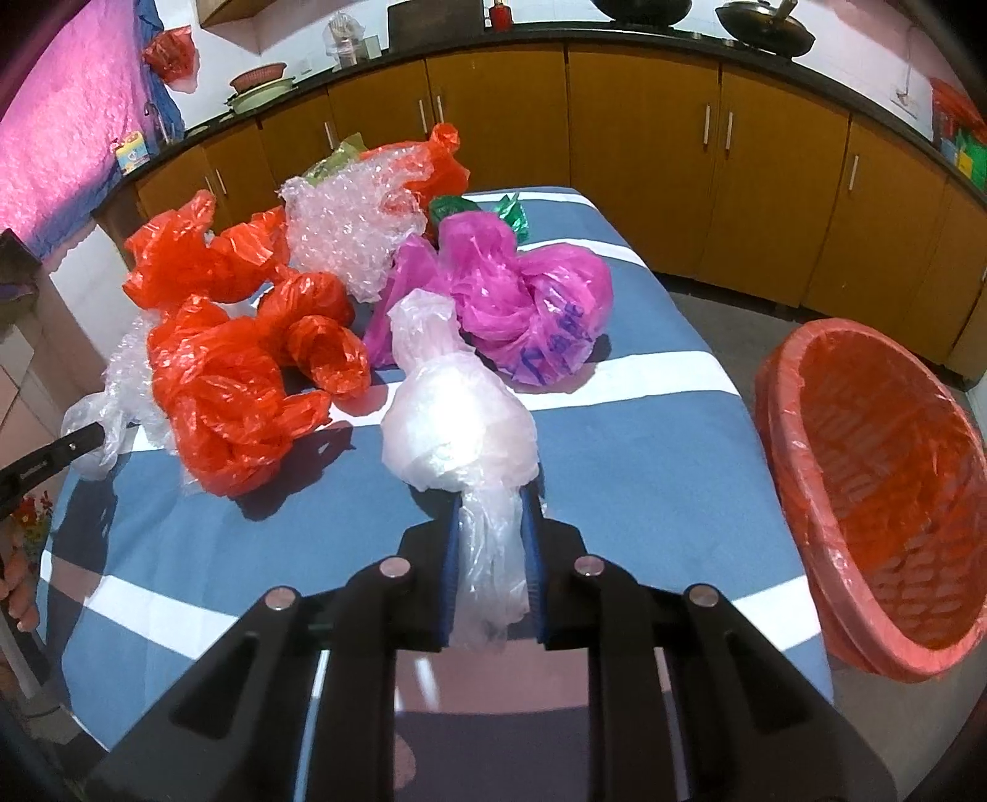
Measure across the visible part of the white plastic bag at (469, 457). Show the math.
Actual size ~ 4.6 cm
Edge pixels: (408, 484), (536, 429)
Size in pixels = sqrt((536 - 408)**2 + (484 - 429)**2) = 139 px
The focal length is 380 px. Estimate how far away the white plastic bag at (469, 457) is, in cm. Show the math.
Depth = focal length * actual size / size in pixels = 380 * 4.6 / 139 = 12.6 cm
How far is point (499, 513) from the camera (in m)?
0.107
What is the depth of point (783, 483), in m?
0.140
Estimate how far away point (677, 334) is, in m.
0.202
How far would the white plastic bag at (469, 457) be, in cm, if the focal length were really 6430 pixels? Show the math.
Depth = focal length * actual size / size in pixels = 6430 * 4.6 / 139 = 212.8 cm
